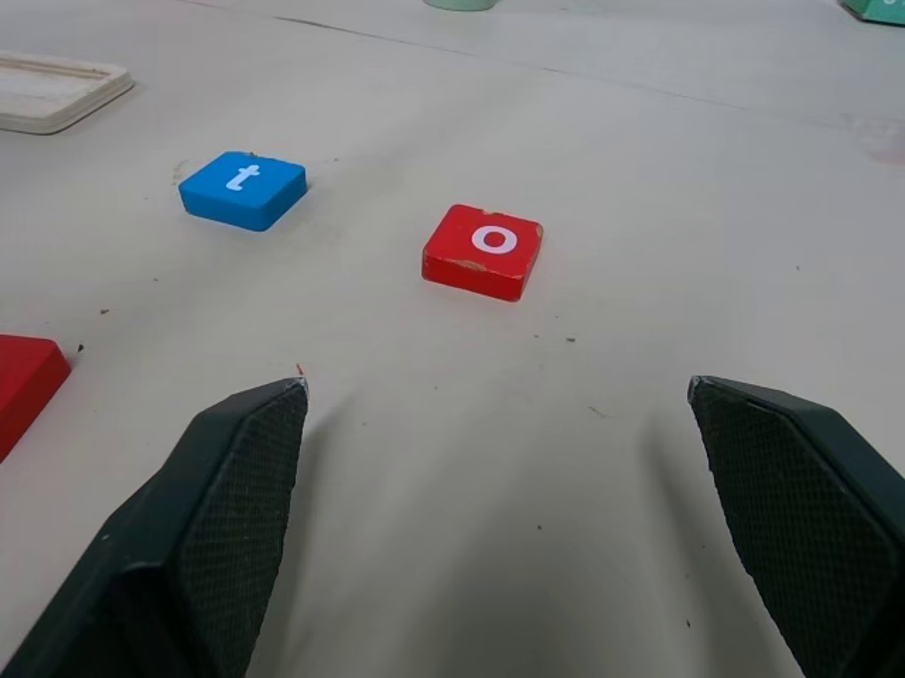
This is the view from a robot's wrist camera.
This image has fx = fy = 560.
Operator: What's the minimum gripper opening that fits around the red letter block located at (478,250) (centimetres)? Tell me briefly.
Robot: The red letter block located at (478,250) measures 3.0 cm across.
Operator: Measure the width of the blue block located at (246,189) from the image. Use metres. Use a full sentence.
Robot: In reality, the blue block located at (246,189) is 0.035 m wide.
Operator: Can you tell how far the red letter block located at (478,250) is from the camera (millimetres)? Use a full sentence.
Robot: The red letter block located at (478,250) has a depth from the camera of 158 mm.
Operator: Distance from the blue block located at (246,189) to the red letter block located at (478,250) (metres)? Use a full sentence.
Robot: The distance from the red letter block located at (478,250) to the blue block located at (246,189) is 0.079 m.
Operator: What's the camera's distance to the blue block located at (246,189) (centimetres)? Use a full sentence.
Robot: The camera is separated from the blue block located at (246,189) by 17.8 cm.
